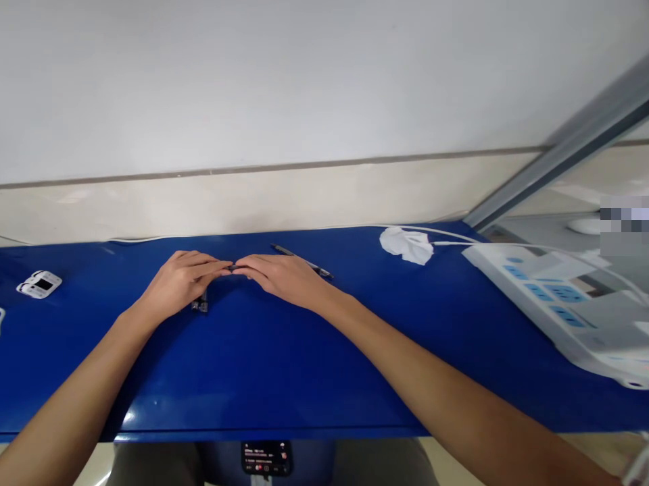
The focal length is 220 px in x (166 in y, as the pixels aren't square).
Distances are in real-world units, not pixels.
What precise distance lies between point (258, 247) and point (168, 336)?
0.328 m

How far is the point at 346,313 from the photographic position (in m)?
0.312

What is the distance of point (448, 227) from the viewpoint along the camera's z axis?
64.0cm

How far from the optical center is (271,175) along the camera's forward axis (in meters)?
0.366

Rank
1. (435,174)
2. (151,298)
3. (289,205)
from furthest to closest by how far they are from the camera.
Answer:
(435,174) > (289,205) > (151,298)

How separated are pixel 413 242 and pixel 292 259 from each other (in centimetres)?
23.3

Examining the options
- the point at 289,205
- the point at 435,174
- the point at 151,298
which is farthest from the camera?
the point at 435,174

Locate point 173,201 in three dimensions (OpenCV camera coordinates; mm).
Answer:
(-265, -106, 335)

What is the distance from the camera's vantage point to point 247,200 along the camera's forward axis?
392mm

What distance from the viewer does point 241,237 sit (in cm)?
49.2

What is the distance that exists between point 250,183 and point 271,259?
18.3cm

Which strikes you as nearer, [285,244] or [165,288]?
[165,288]

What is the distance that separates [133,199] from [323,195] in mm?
358

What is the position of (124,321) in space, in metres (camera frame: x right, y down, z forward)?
(-0.245, 0.140, 0.210)

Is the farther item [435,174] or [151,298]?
[435,174]

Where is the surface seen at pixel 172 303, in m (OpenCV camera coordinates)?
(-0.187, 0.110, 0.239)

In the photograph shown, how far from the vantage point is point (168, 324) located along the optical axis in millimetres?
265

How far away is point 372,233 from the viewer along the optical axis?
56.0 centimetres

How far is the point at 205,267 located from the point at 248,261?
0.068 m

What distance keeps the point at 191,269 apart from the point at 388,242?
39.3 cm

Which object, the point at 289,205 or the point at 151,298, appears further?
the point at 289,205

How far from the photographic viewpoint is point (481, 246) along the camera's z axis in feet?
1.766

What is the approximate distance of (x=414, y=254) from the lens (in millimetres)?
505
